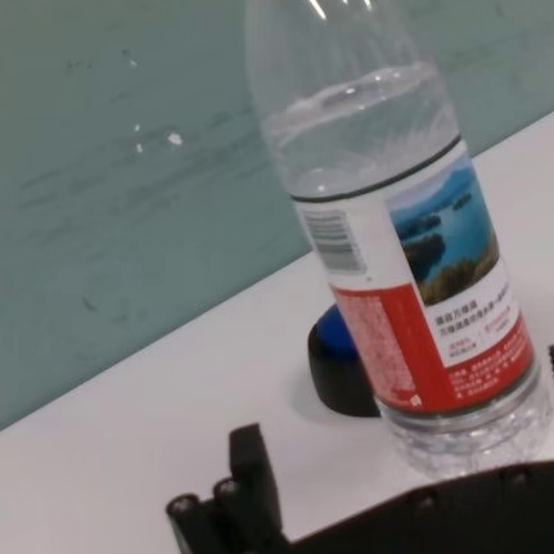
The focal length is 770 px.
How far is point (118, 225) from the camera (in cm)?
53.3
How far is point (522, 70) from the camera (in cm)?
65.4
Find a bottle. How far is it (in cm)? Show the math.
Location: (360, 130)
Edge pixels: (305, 230), (472, 168)
Span in pixels = √((472 - 305)² + (230 - 168)²) = 178 px
Actual span ≈ 6.0 cm
Depth = focal length × actual span / span in pixels = 770 × 6.0 / 178 = 26.0 cm
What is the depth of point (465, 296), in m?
0.262
